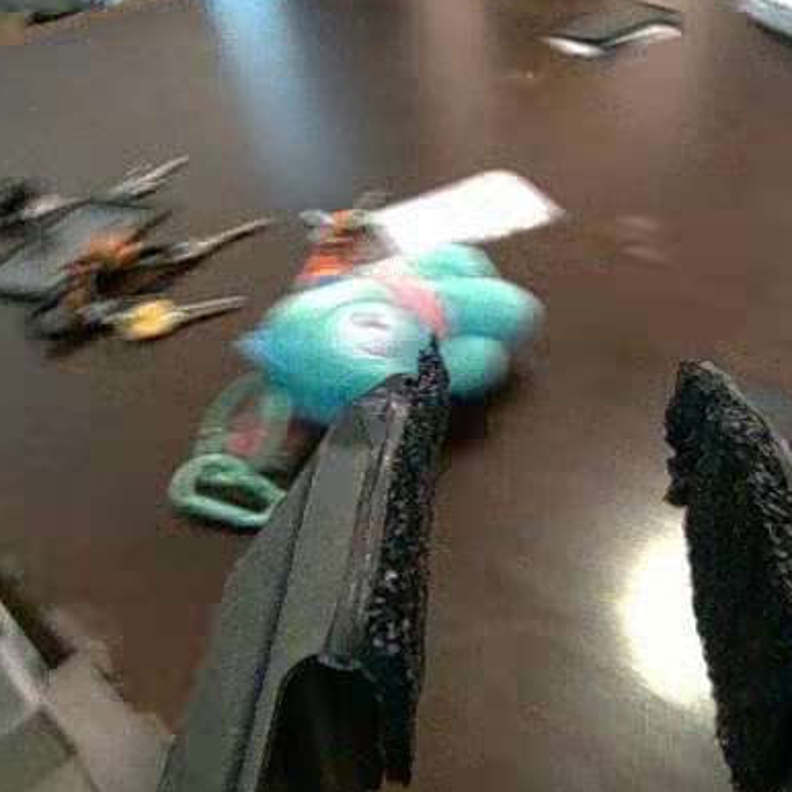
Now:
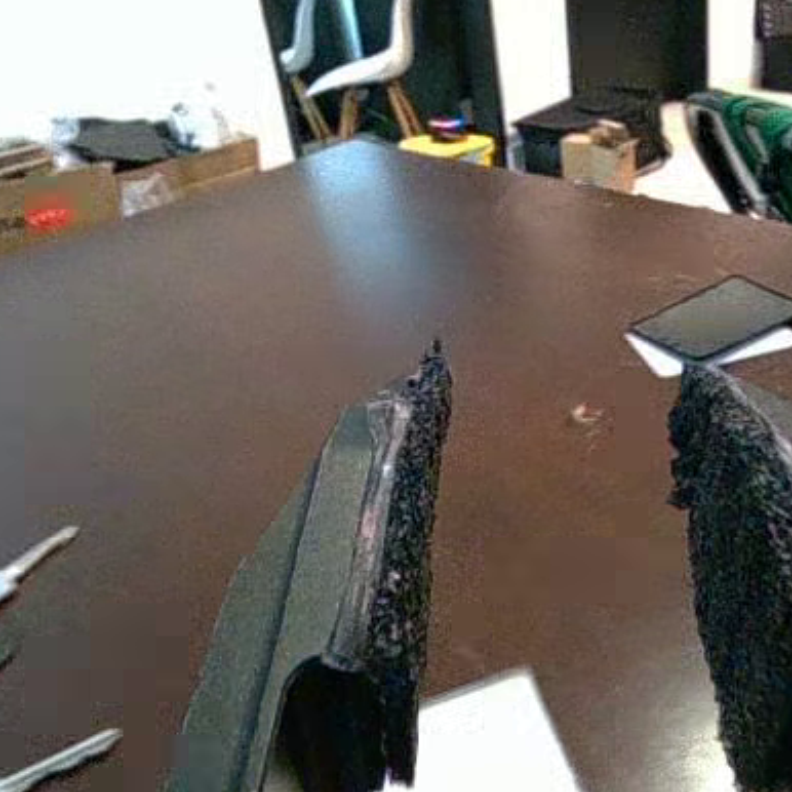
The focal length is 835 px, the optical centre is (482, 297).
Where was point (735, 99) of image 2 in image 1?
out of view
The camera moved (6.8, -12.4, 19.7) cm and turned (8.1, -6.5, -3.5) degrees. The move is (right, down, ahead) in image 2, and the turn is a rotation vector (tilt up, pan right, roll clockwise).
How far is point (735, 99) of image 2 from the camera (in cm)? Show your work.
Match in image 1: out of view, so can't triangulate
Depth ≈ 72.7 cm
